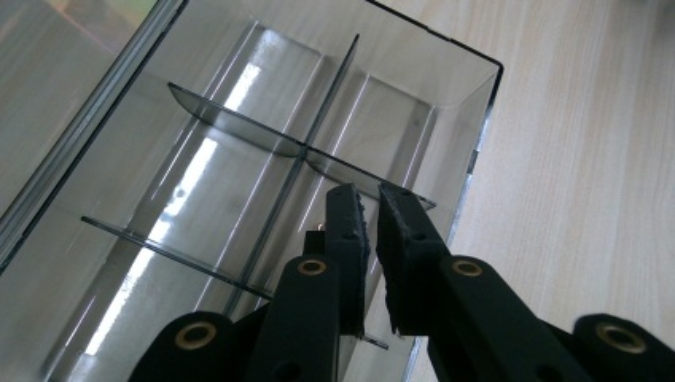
Point (532, 250) sits 18 cm from the camera.
Given point (288, 56) and point (144, 190), the farther one from the lens is point (288, 56).
Seen from the camera, point (421, 99) lies at a depth of 18 cm.
Of point (484, 204) and point (212, 233), the one in front from the camera's view is point (212, 233).
